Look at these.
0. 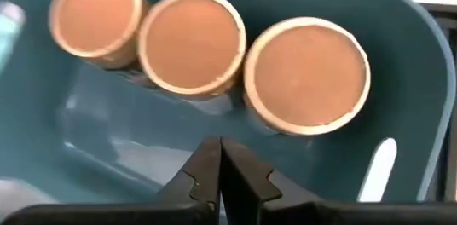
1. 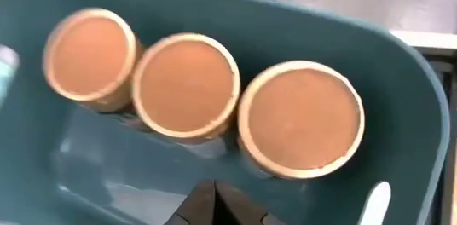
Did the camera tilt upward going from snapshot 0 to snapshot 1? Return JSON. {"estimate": "yes"}
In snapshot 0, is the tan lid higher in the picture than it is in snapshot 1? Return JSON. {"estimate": "yes"}
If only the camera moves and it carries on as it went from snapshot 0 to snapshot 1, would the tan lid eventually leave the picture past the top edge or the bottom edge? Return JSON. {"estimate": "the bottom edge"}
